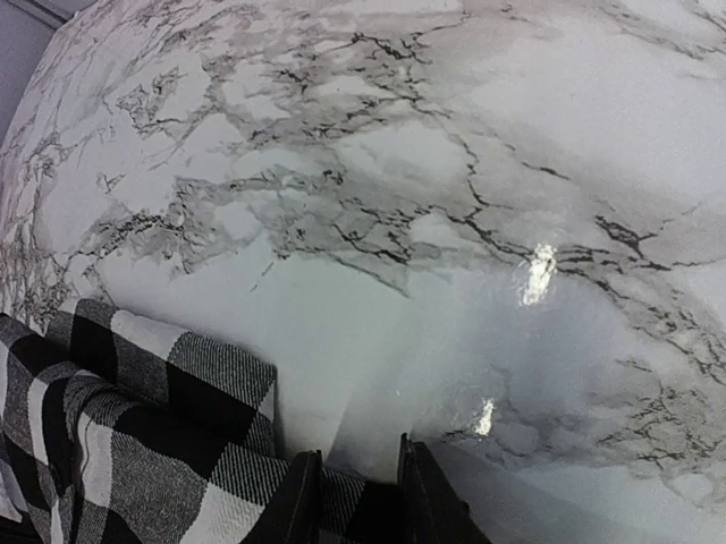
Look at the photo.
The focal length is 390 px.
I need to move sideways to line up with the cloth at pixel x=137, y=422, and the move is 7 centimeters to the left.
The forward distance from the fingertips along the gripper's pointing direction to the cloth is 1 centimeter.
